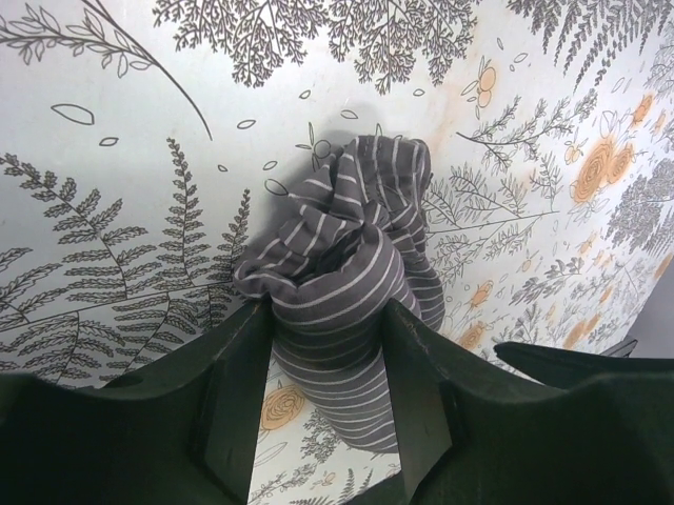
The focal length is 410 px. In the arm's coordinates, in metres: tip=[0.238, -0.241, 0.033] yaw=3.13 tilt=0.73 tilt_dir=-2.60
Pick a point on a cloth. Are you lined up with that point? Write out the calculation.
Cloth: pixel (350, 255)
Spot straight below the gripper: (325, 306)
Error right in the picture ~ 0.005 m
Error up in the picture ~ 0.023 m
Picture right, in the arm's axes = (cos(yaw), sin(yaw)) = (cos(3.13), sin(3.13)) = (-1.000, 0.012)
Picture up, in the arm's axes = (-sin(yaw), cos(yaw)) = (-0.012, -1.000)
Move = error right * picture right + error up * picture up = 0.005 * (-1.000, 0.012) + 0.023 * (-0.012, -1.000) = (-0.005, -0.023) m
Goal = tip + move = (0.238, -0.241) + (-0.005, -0.023) = (0.233, -0.264) m
Distance to move = sqrt((-0.005)**2 + (-0.023)**2) = 0.024 m
Lined up (within 0.02 m)? 0.024 >= 0.02, so no
